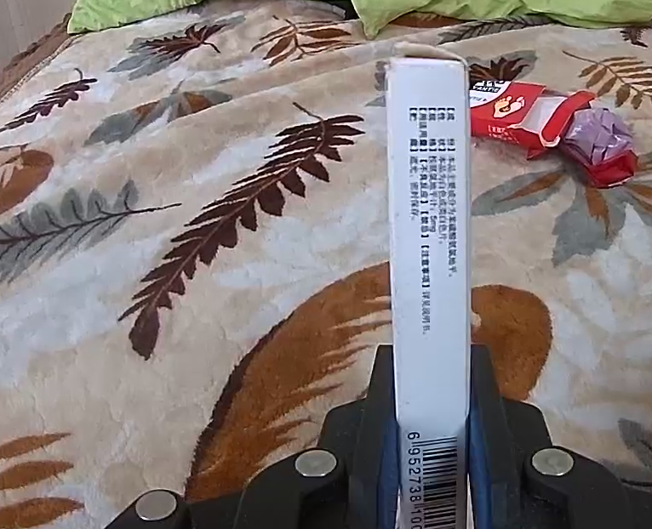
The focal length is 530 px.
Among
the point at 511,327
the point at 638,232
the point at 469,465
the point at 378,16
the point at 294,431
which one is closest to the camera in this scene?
the point at 469,465

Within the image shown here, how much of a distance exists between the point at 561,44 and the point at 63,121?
1.716 feet

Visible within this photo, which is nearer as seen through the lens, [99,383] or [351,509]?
[351,509]

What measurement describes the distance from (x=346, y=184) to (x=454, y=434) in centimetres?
24.1

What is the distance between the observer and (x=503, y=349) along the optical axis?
21.2 cm

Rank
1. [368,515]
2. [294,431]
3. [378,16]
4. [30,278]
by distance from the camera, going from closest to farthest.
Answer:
[368,515]
[294,431]
[30,278]
[378,16]

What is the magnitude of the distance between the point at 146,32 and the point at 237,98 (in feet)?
0.936

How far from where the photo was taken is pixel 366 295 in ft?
0.813

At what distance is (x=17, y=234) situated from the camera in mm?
313

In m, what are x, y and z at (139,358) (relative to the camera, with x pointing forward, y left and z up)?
(0.230, 0.088, -0.044)

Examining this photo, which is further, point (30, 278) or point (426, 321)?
point (30, 278)

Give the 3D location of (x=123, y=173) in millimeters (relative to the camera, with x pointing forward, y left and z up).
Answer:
(344, 144, 60)

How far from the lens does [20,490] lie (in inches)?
7.10

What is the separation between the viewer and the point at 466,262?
8.8cm

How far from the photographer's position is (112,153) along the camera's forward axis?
0.379 meters

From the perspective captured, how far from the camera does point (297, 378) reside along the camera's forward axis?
0.214m

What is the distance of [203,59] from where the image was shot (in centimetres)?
51.9

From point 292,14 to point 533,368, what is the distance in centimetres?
52.8

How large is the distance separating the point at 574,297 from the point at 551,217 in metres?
0.067

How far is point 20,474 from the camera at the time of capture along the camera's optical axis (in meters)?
0.186

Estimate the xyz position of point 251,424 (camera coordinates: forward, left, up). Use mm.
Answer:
(199, 31, -63)

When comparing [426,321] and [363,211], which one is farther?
[363,211]

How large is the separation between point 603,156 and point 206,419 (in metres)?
0.269
